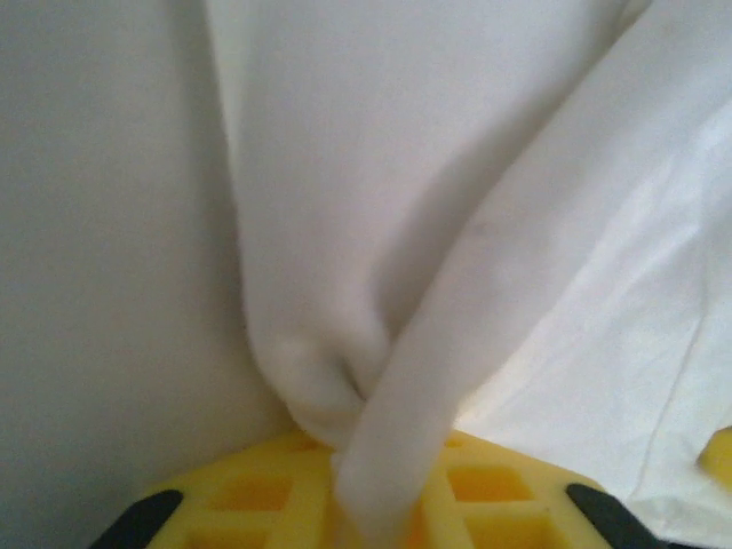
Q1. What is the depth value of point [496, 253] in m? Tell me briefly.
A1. Point [496, 253] appears at a camera distance of 0.081m.

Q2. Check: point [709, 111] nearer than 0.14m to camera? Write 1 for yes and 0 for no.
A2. 1

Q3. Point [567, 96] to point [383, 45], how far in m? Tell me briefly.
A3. The distance of point [567, 96] from point [383, 45] is about 0.046m.

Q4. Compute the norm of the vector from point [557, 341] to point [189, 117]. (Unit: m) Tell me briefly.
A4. distance from point [557, 341] to point [189, 117] is roughly 0.090m

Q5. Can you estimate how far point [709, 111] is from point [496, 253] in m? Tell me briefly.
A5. The vector from point [496, 253] to point [709, 111] has a length of 0.062m.

